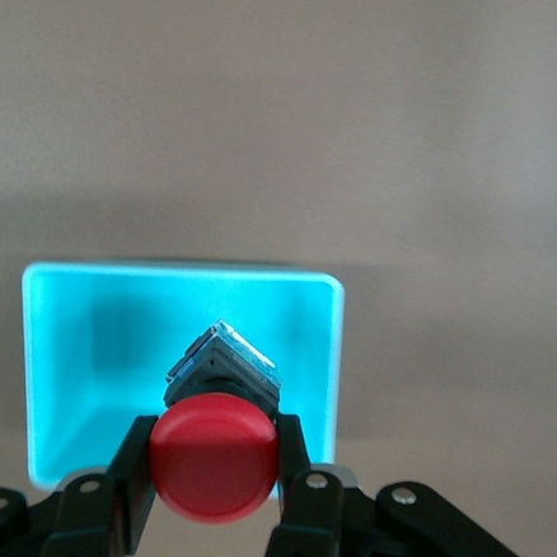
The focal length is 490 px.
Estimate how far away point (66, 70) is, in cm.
27.4
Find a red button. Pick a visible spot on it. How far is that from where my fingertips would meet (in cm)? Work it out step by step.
Where the fingertips would meet: pixel (217, 443), depth ≈ 16.4 cm
Red button: pixel (214, 443), depth ≈ 13.9 cm
Ahead = object depth − fingertip depth = 13.9 − 16.4 = -2.5 cm
Right of the fingertips ≈ 0.1 cm
Down from the fingertips ≈ -1.0 cm
Straight-line distance = √(ahead² + right² + down²) = √((-2.5)² + 0.1² + (-1.0)²) = 2.7 cm
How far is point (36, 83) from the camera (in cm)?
27.5
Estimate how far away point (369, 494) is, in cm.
31.0
